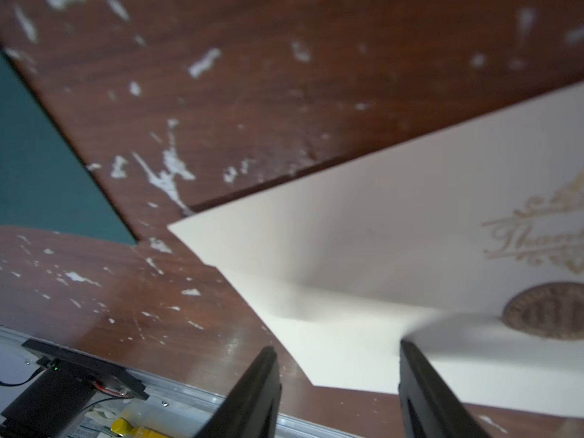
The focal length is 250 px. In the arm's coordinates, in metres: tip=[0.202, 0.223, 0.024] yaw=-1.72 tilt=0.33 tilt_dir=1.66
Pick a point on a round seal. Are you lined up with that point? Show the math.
Round seal: at (563, 310)
Spot straight below the gripper: (335, 326)
Error right in the picture ≈ 0.066 m
Error up in the picture ≈ 0.036 m
Picture right, in the arm's axes = (cos(yaw), sin(yaw)) = (cos(-1.72), sin(-1.72)) = (-0.149, -0.989)
Picture up, in the arm's axes = (-sin(yaw), cos(yaw)) = (0.989, -0.149)
Move = error right × picture right + error up × picture up = 0.066 × (-0.149, -0.989) + 0.036 × (0.989, -0.149) = (0.026, -0.071) m
Target = tip + move = (0.202, 0.223) + (0.026, -0.071) = (0.228, 0.152) m
Distance to move = √(0.026² + (-0.071)²) = 0.076 m
Lined up (within 0.02 m)? 0.076 ≥ 0.02, so no
